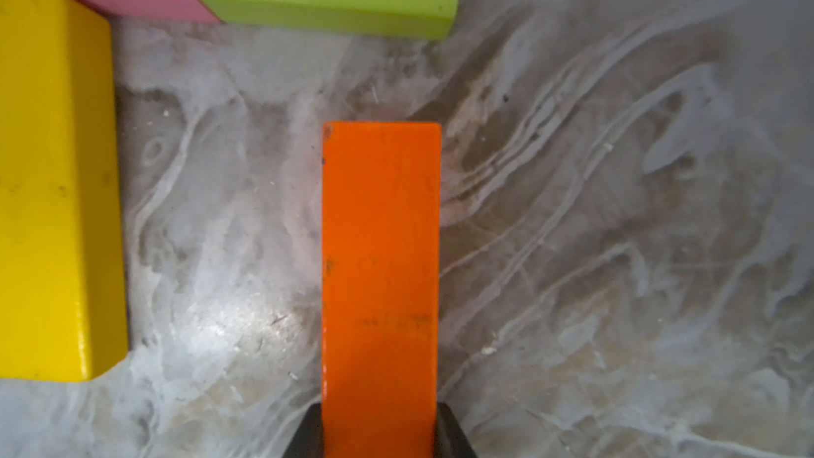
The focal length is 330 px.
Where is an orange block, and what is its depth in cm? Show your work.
Position in the image: (381, 158)
Endpoints: (323, 309), (437, 311)
Span in pixels = sqrt((437 - 323)^2 + (311 - 309)^2) = 114 px
True span ≈ 2.8 cm
Distance from the camera = focal length * true span / span in pixels = 330 * 2.8 / 114 = 8.1 cm
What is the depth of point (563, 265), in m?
0.099
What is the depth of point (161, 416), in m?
0.107
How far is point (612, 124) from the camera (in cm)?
9.3
